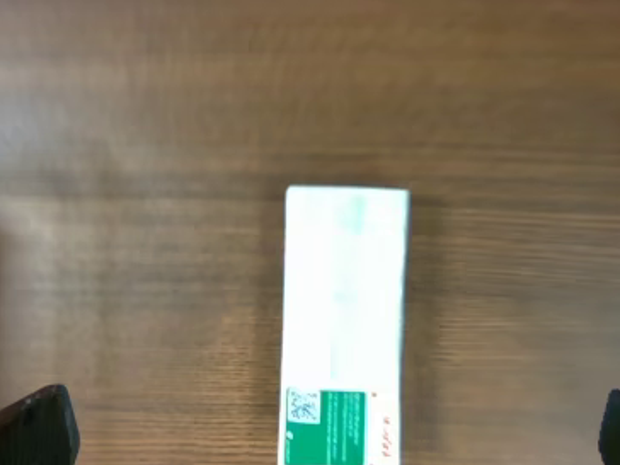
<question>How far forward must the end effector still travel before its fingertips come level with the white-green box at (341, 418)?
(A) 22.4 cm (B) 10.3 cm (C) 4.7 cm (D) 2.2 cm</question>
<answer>(B) 10.3 cm</answer>
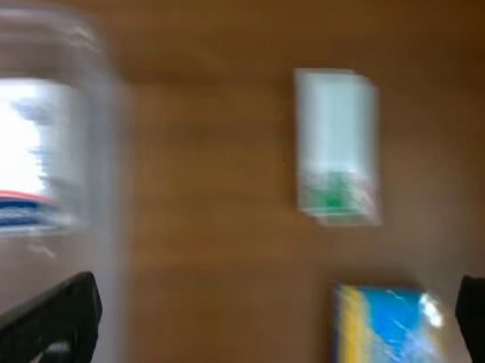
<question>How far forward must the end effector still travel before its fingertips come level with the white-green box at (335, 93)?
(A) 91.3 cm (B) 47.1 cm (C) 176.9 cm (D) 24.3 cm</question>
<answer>(D) 24.3 cm</answer>
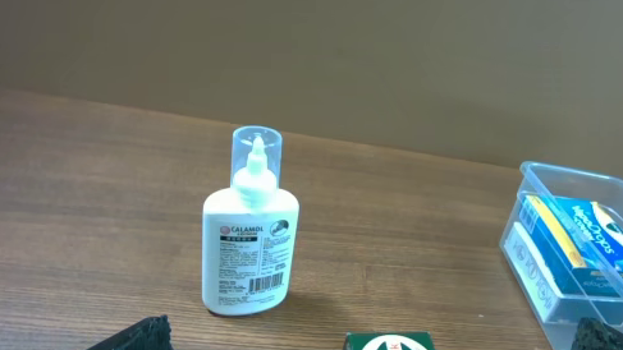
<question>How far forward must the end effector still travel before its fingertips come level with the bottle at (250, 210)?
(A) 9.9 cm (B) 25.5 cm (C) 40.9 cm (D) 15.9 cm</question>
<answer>(D) 15.9 cm</answer>
